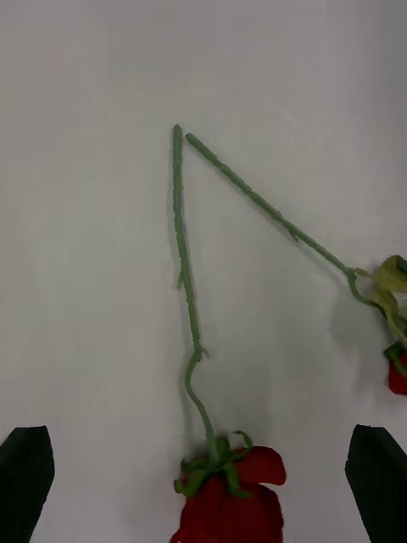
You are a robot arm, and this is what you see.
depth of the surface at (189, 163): 246 millimetres
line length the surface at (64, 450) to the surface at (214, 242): 192 millimetres
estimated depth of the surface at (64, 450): 244 millimetres
